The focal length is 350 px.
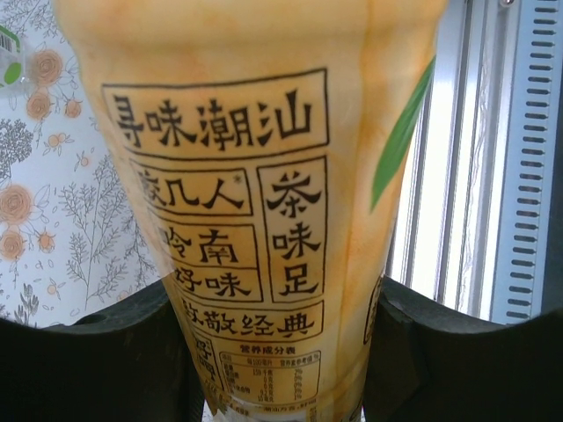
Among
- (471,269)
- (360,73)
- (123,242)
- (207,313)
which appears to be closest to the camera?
(360,73)

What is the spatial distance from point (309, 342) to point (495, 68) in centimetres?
34.5

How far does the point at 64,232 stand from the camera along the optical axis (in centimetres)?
34.6

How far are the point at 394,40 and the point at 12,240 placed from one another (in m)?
0.422

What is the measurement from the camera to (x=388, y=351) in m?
0.080

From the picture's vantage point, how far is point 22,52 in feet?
1.119

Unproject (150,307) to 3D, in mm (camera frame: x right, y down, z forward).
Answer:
(-30, 23, 82)

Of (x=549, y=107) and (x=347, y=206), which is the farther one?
(x=549, y=107)

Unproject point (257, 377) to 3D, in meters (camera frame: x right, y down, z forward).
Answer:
(-0.005, 0.040, 0.083)

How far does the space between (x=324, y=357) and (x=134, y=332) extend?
4.3cm

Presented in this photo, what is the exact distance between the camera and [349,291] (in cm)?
7.4

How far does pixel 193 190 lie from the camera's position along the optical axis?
5.7cm

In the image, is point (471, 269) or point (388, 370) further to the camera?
point (471, 269)

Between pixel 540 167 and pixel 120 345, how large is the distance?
36.2 centimetres

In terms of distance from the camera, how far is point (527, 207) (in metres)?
0.303

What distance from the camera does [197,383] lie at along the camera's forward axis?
0.103m

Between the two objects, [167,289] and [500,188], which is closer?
[167,289]

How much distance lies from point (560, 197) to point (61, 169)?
476 mm

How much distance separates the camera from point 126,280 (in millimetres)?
336

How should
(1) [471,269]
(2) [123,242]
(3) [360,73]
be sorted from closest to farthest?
1. (3) [360,73]
2. (1) [471,269]
3. (2) [123,242]

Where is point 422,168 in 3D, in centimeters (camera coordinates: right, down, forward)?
(13.2, -4.0, 31.5)

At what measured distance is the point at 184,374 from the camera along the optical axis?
93 mm
